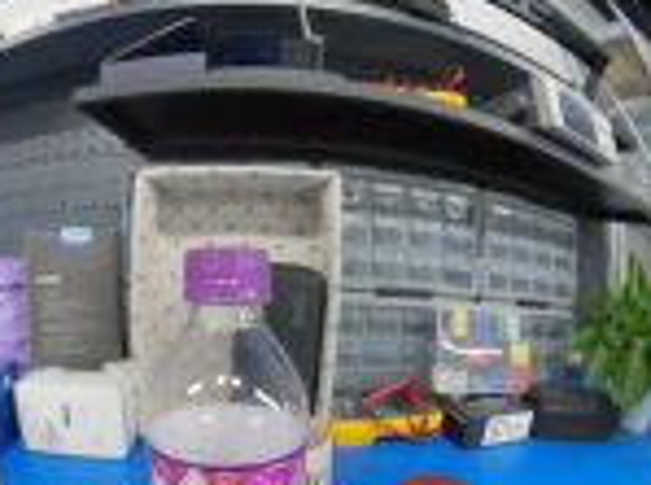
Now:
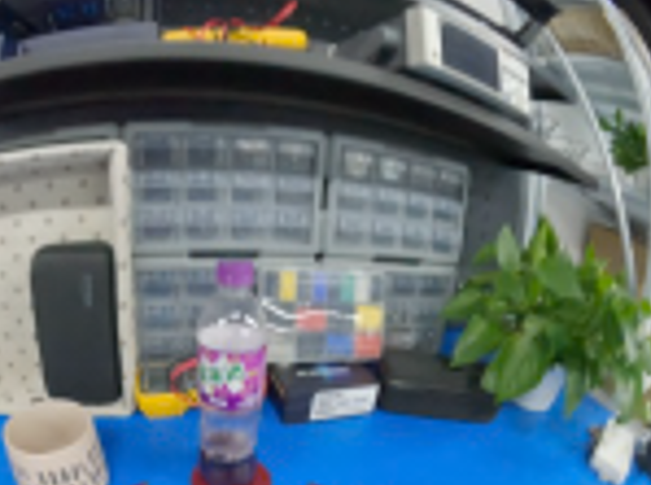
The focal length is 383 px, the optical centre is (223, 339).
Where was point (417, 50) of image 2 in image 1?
[545, 112]
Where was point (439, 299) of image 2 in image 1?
[561, 340]
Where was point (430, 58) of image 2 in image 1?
[555, 120]
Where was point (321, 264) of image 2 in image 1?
[480, 306]
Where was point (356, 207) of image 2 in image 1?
[501, 255]
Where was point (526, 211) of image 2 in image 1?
[611, 260]
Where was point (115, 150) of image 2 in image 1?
[333, 178]
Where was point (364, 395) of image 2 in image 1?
[522, 421]
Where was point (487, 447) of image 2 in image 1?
[612, 458]
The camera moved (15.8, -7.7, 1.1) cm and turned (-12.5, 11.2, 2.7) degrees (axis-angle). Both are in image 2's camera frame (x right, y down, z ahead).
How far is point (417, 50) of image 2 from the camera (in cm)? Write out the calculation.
Same point in image 1: (545, 112)
Lens distortion: too large to triangulate
Depth ≈ 28.3 cm
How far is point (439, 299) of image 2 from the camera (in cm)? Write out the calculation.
Same point in image 1: (561, 340)
Lens distortion: too large to triangulate
Depth ≈ 61.0 cm
